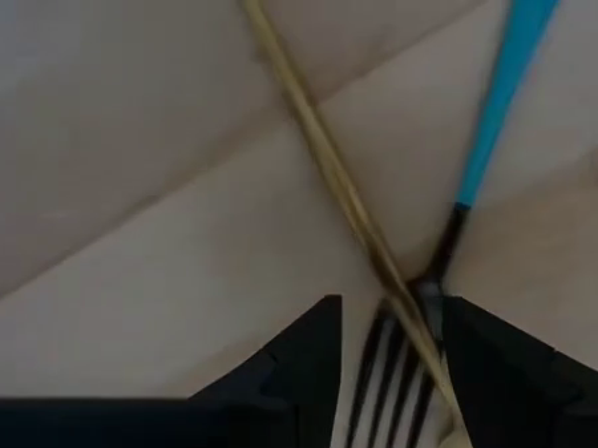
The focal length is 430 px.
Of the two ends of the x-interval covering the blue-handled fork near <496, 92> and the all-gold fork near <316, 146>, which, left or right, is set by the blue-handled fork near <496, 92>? right
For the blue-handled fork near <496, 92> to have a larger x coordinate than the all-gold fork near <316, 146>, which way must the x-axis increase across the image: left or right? right
